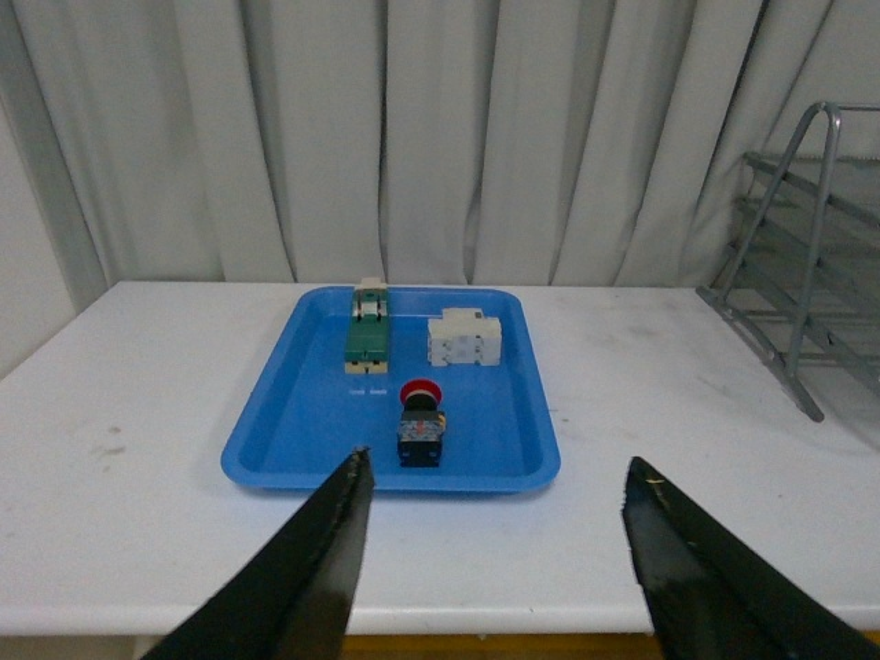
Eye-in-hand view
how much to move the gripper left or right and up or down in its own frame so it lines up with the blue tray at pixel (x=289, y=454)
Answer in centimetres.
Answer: Left 14.0 centimetres, down 25.9 centimetres.
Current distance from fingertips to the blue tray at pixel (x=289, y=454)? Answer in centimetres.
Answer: 41.2 centimetres.
